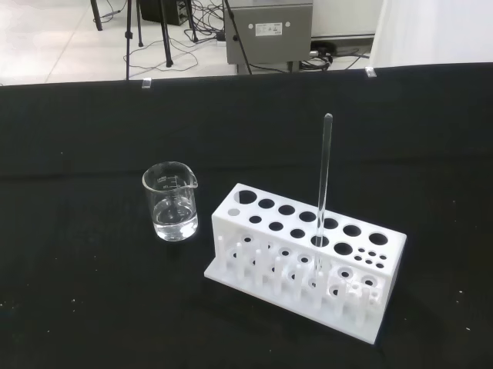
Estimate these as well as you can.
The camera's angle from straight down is 50 deg.
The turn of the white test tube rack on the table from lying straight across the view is 29 deg.
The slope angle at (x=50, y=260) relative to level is 0 deg.
